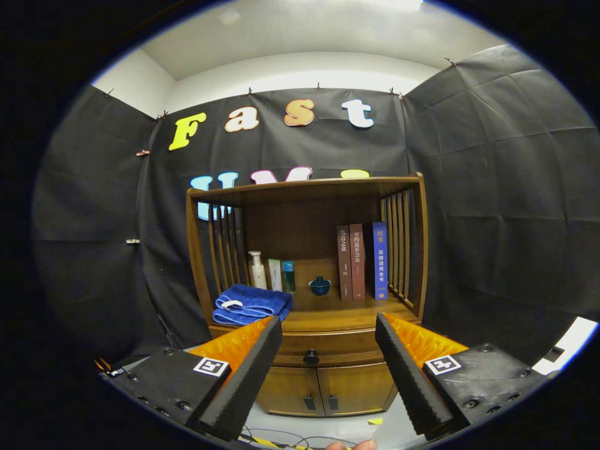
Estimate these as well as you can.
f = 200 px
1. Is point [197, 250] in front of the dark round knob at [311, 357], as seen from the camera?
No.
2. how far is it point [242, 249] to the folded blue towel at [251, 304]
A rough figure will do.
32 cm.
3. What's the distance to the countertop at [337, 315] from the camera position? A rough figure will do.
49 cm.
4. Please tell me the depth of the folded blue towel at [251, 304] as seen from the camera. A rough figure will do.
49 cm.
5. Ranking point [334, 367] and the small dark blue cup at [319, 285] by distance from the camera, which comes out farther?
The small dark blue cup at [319, 285].
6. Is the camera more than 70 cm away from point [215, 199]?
No.
